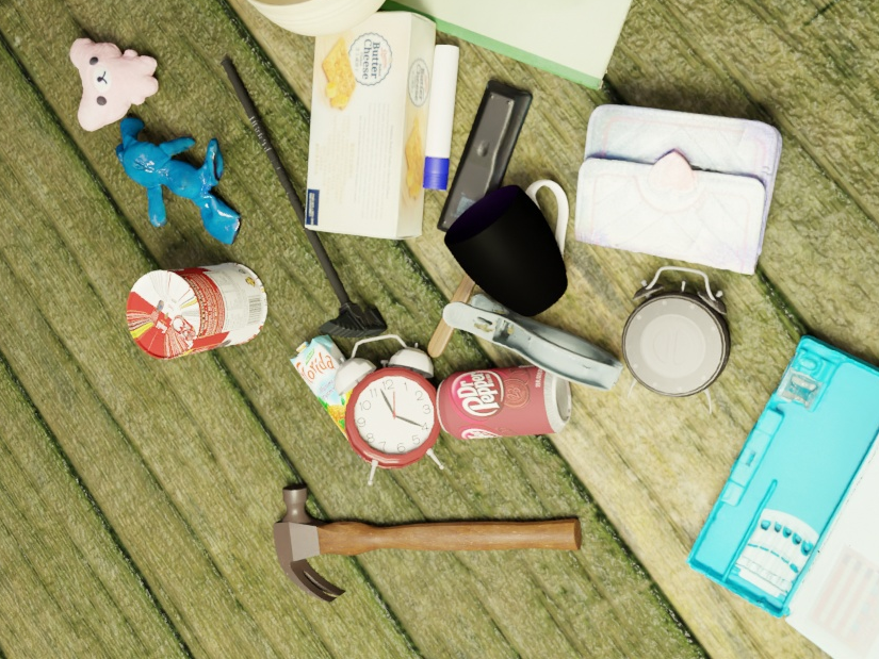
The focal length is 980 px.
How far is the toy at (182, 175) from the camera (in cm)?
101.6
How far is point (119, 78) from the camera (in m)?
1.017
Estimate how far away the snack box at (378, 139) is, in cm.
92.9
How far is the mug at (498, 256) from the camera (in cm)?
87.6
